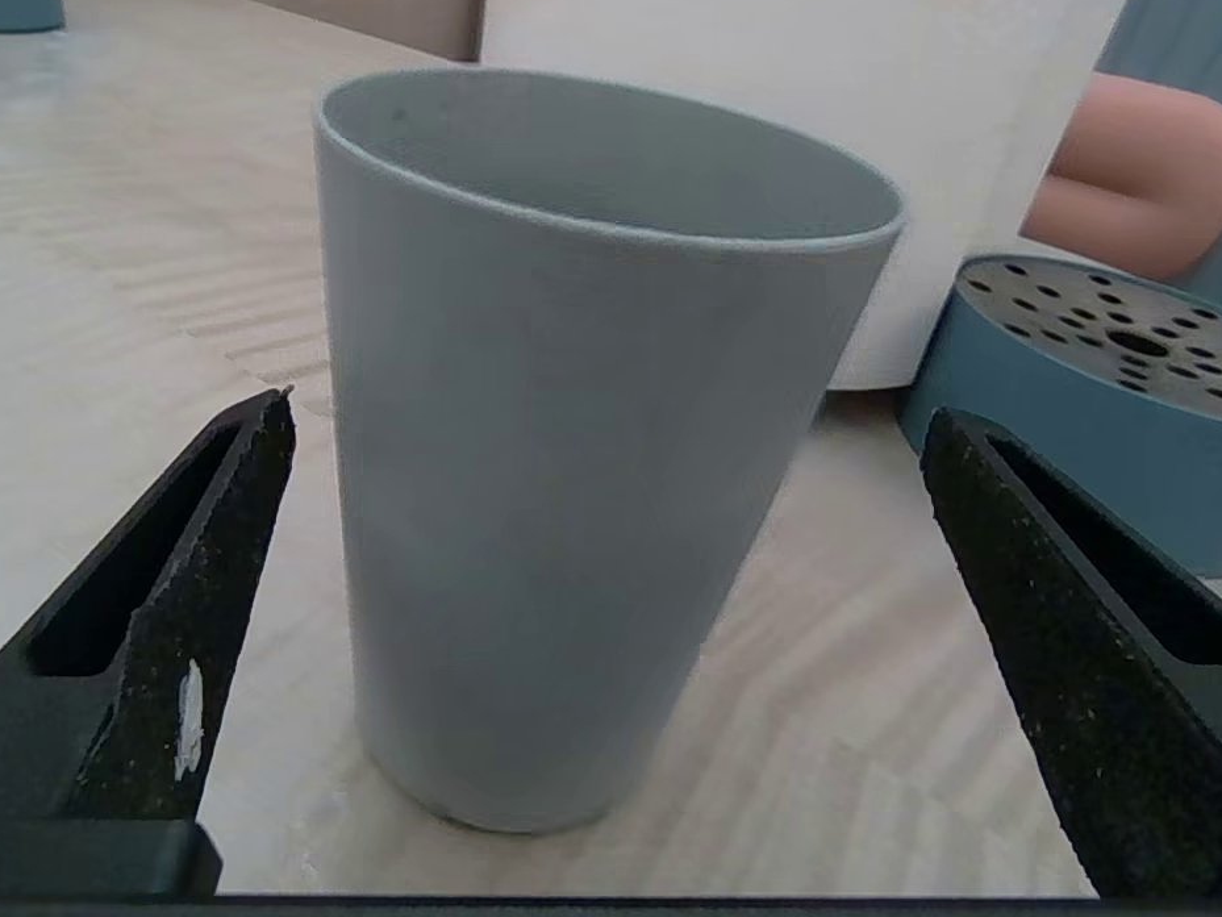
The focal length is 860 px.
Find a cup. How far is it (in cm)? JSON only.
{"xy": [583, 495], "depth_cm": 10.4}
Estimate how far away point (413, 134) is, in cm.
13.1
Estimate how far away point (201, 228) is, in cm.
36.5
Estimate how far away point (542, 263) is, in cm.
8.6
